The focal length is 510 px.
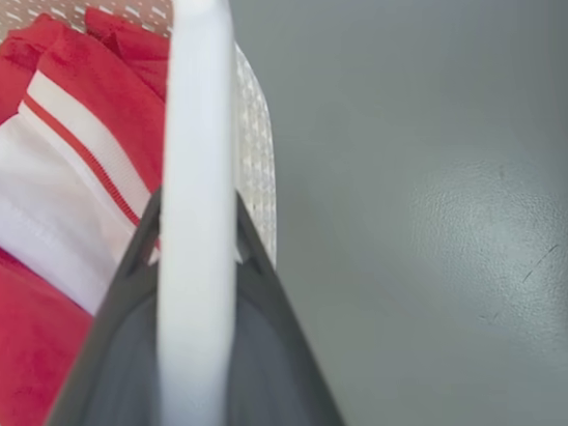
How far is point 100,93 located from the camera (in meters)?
0.187

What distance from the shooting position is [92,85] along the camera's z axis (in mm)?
187

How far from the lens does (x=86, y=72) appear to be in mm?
187

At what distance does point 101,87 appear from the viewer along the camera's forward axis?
0.188 metres

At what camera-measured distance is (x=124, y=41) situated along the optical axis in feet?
0.631
